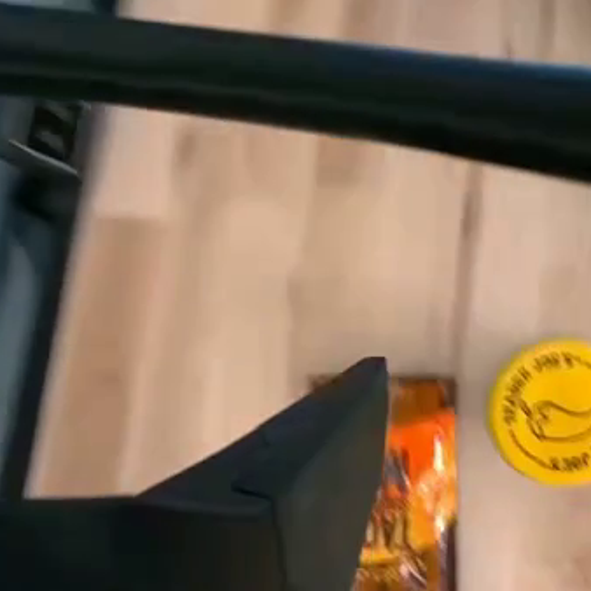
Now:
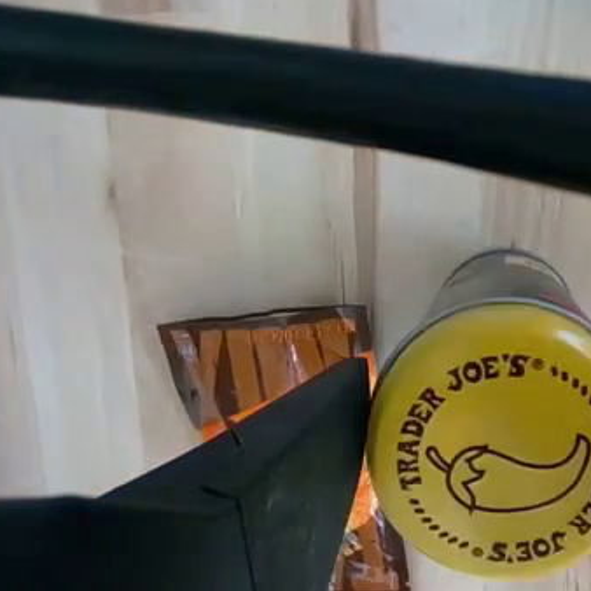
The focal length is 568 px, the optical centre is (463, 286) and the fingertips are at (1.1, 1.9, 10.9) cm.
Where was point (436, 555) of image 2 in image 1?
[519, 465]
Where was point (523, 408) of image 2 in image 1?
[573, 376]
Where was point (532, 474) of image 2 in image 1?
[573, 418]
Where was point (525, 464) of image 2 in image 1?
[569, 412]
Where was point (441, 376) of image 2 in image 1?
[530, 361]
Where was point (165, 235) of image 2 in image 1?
[324, 316]
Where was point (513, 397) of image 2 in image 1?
[566, 375]
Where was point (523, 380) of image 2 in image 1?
[574, 361]
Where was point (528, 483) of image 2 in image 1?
[570, 423]
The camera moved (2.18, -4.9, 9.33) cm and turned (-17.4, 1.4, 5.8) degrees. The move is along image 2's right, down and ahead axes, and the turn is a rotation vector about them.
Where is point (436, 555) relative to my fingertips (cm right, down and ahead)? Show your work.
In image 1: (519, 465)
Lens distortion: small
Without the rotation = (519, 465) rotated by (17.4, -1.4, -5.8) degrees = (511, 282)
Disparity in y = 282 - 555 = -273 px
Pixels from centre = 282 - 286 = -4 px
Depth = (focal length * move down - pixels from centre * move ahead) / disparity = (568 * (-4.9) - (-4) * 9.33) / (-273) = (-2783.2 - (-37.32)) / (-273) = -2745.88 / (-273) = 10.1 cm
Right of the camera = (x - centre x) * depth / focal length = (436 - 463) * 10.1 / 568 = -0.5 cm
Down from the camera = (y - centre y) * depth / focal length = (555 - 286) * 10.1 / 568 = 4.8 cm
Offset = (right, down, depth) - fingertips = (-0.5, 4.8, 10.1) - (1.1, 1.9, 10.9) = (-1.6, 2.9, -0.8) cm
Between the fingers? no
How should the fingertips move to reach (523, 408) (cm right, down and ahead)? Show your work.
In image 1: (573, 376)
Lens distortion: small
Without the rotation = (573, 376) rotated by (17.4, -1.4, -5.8) degrees = (558, 192)
Disparity in y = 192 - 408 = -216 px
Pixels from centre = 192 - 286 = -94 px
Depth = (focal length * move down - pixels from centre * move ahead) / disparity = (568 * (-4.9) - (-94) * 9.33) / (-216) = (-2783.2 - (-877.02)) / (-216) = -1906.18 / (-216) = 8.8 cm
Right of the camera = (x - centre x) * depth / focal length = (523 - 463) * 8.8 / 568 = 0.9 cm
Down from the camera = (y - centre y) * depth / focal length = (408 - 286) * 8.8 / 568 = 1.9 cm
Offset = (right, down, depth) - fingertips = (0.9, 1.9, 8.8) - (1.1, 1.9, 10.9) = (-0.2, 0.0, -2.1) cm
Between the fingers? yes
